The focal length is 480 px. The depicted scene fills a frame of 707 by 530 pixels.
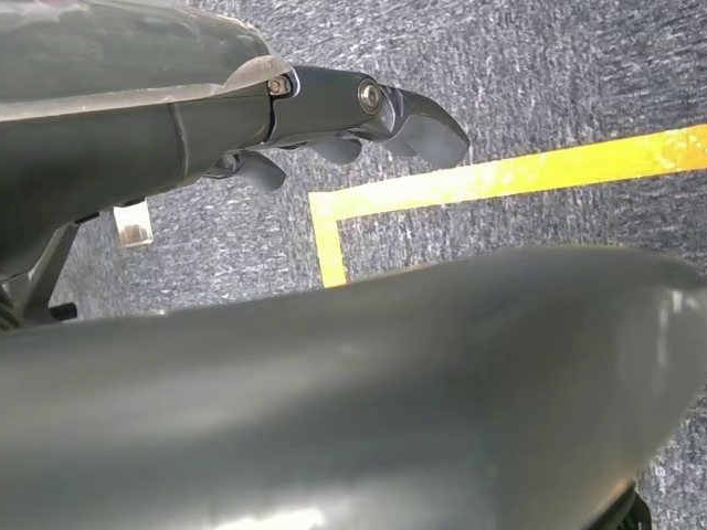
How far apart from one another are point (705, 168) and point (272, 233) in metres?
0.585

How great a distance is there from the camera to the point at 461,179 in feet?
2.055

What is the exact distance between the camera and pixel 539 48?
554 mm

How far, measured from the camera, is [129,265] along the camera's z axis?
1.015 m

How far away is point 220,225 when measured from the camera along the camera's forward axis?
859mm

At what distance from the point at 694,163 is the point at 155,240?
887 mm

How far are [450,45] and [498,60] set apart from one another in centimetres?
6.6

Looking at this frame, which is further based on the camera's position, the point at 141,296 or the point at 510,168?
the point at 141,296

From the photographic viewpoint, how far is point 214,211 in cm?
85.9

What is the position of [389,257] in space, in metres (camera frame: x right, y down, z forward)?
(0.052, -0.011, 0.700)

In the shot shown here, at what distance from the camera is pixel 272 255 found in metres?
0.809

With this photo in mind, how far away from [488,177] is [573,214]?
0.110 meters

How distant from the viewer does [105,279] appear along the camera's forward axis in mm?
1072

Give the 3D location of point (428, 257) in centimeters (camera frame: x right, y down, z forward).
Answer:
(10.3, -1.0, 67.0)

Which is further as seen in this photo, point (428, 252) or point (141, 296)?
point (141, 296)

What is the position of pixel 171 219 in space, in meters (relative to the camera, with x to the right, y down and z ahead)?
(-0.358, -0.090, 0.922)

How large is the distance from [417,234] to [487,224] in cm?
9.9

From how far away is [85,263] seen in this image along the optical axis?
110.2 cm

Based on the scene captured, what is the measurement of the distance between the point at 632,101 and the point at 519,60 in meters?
0.132

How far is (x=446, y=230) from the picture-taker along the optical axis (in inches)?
25.56
